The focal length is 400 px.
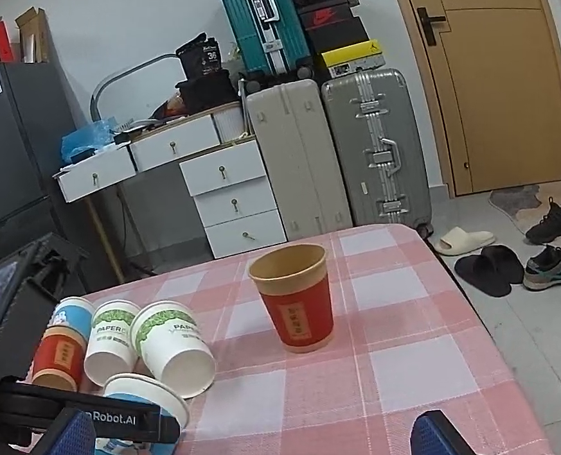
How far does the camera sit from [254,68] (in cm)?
162.1

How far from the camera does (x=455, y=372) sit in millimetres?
276

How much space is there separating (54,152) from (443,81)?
214.4 centimetres

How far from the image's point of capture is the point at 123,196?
2.171m

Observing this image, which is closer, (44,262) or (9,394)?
(9,394)

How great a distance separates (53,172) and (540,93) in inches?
111.15

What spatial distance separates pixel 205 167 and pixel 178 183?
0.566m

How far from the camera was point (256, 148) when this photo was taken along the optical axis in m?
1.658

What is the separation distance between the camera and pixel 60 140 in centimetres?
192.8

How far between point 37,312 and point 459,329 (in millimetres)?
332

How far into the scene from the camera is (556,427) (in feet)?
1.978

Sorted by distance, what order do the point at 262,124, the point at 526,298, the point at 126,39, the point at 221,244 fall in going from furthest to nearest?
the point at 126,39 > the point at 221,244 > the point at 262,124 > the point at 526,298

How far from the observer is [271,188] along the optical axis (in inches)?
67.52

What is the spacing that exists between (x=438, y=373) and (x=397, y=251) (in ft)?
0.848

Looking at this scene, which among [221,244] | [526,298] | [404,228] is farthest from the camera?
[221,244]

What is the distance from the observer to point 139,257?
7.340ft

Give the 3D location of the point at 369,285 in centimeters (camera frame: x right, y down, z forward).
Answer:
(10.4, 6.6, 44.8)

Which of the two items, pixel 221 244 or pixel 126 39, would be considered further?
pixel 126 39

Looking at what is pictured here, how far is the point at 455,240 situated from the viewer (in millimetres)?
1509

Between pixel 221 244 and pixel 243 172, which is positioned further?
pixel 221 244

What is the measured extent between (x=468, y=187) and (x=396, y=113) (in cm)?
89.8

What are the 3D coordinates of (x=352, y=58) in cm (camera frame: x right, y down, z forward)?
(32.3, -76.5, 162.9)

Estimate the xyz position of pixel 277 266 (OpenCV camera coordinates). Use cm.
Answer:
(-0.2, 3.8, 38.2)
